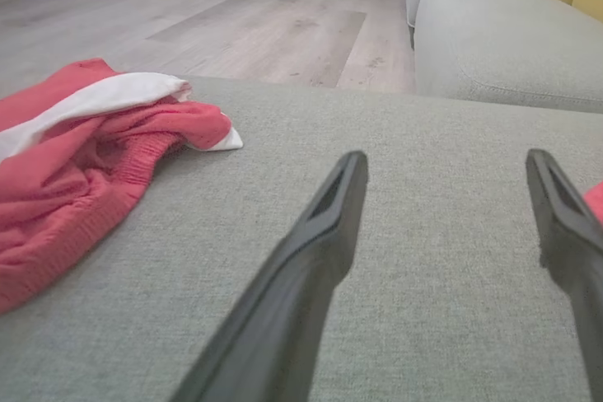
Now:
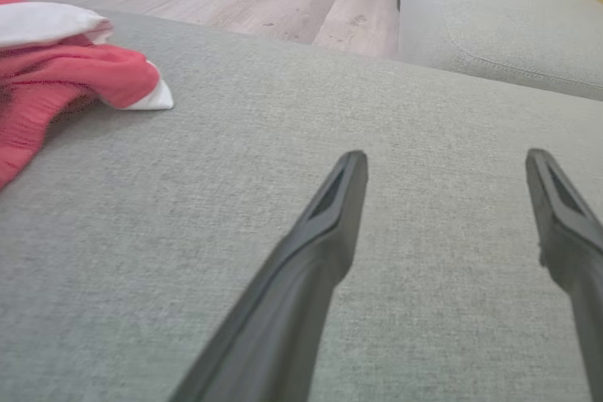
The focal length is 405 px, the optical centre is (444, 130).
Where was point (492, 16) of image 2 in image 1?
[499, 47]
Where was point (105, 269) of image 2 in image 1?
[215, 264]
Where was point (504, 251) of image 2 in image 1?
[517, 238]
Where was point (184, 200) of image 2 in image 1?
[264, 214]
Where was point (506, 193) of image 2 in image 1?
[517, 194]
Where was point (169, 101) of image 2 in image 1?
[239, 142]
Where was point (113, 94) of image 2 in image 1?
[198, 139]
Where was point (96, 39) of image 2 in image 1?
[180, 97]
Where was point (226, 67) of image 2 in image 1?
[277, 112]
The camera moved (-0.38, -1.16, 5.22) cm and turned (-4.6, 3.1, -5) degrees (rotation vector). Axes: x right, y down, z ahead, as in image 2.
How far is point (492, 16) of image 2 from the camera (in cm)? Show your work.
Match in image 1: (499, 47)
Lens distortion: small
With the camera's turn undone = (499, 47) rotated by (4.6, -3.1, 5) degrees = (486, 17)
Parallax in x = 486 − 492 = -6 px, too small to triangulate
Depth by eye ≈ 69.1 cm
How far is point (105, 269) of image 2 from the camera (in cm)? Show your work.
Match in image 1: (215, 264)
Lens distortion: too large to triangulate
Depth by eye ≈ 14.7 cm
